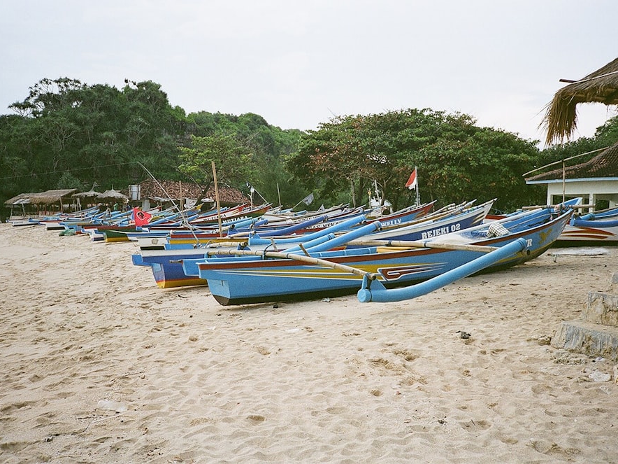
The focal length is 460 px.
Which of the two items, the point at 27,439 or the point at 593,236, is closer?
the point at 27,439

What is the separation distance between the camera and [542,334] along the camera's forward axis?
168 inches

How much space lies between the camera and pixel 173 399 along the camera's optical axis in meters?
3.45

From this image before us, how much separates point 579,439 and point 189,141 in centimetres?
5251

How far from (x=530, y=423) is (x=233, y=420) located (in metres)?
1.88

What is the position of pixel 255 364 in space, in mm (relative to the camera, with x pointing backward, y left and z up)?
(-4120, 481, -1194)

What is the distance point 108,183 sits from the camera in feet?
152

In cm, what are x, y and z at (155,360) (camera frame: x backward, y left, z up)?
(-441, 148, -123)

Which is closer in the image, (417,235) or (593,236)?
(417,235)

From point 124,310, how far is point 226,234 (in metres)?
7.00

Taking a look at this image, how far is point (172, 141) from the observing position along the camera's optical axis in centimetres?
4870

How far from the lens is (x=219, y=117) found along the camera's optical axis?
60.2 m

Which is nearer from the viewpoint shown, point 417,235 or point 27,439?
point 27,439

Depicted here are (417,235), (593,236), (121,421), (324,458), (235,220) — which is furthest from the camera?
(235,220)

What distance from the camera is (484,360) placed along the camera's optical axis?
381 centimetres

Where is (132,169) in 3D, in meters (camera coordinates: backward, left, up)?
(-47.10, 18.16, 6.48)

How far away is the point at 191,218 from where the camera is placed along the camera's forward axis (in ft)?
83.6

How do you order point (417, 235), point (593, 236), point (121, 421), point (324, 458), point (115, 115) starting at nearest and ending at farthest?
1. point (324, 458)
2. point (121, 421)
3. point (417, 235)
4. point (593, 236)
5. point (115, 115)

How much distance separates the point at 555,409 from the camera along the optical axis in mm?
2956

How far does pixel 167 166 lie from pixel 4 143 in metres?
15.7

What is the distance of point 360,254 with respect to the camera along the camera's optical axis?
7.16 meters

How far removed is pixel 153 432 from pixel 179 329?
8.78 feet

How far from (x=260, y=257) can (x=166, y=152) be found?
1776 inches
